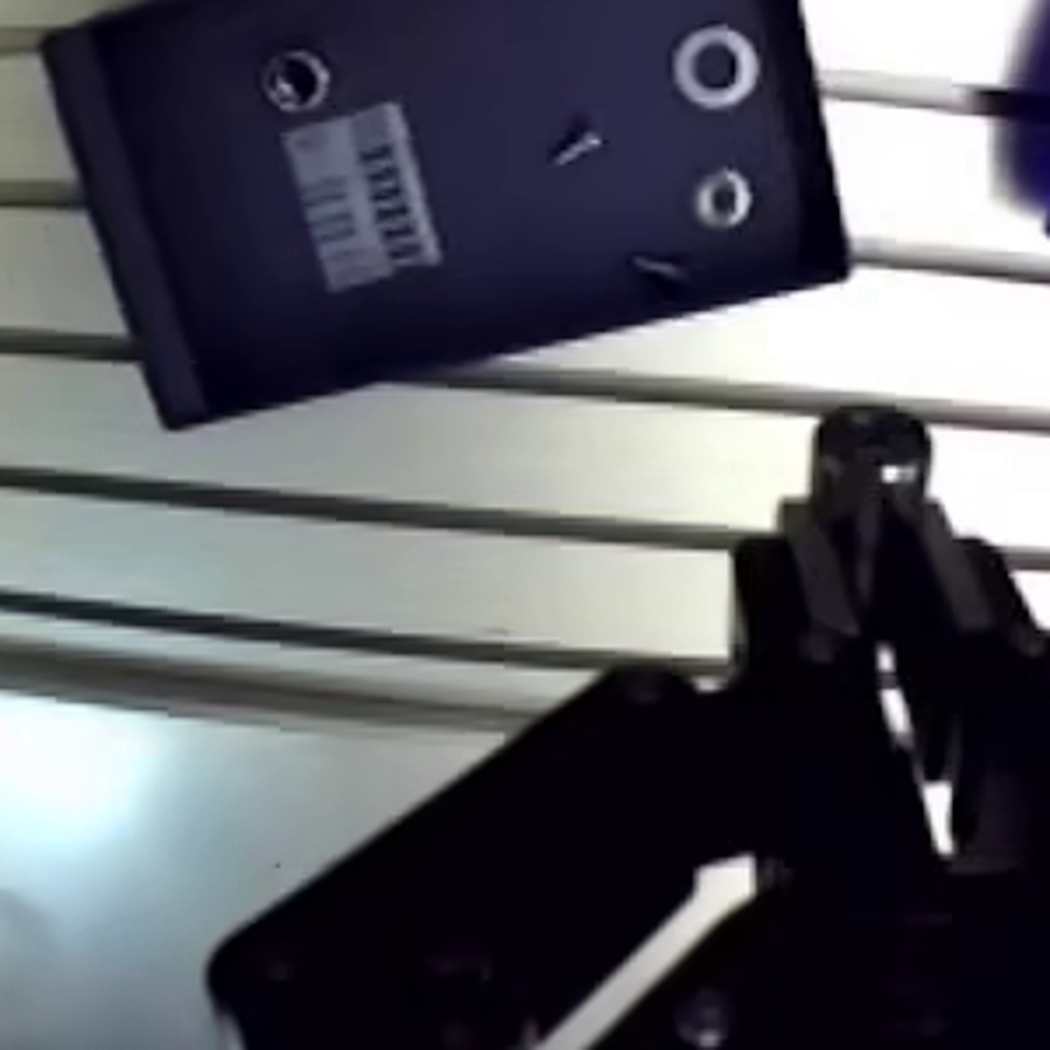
Within the frame, could more equal-width items be lined up side by side to the left of the smaller nut at (722, 201) than to its right?
Yes.
Which half of the picture would contain the smaller nut at (722, 201), right or left, after a flip that keeps the left and right edges where they are?
Right.
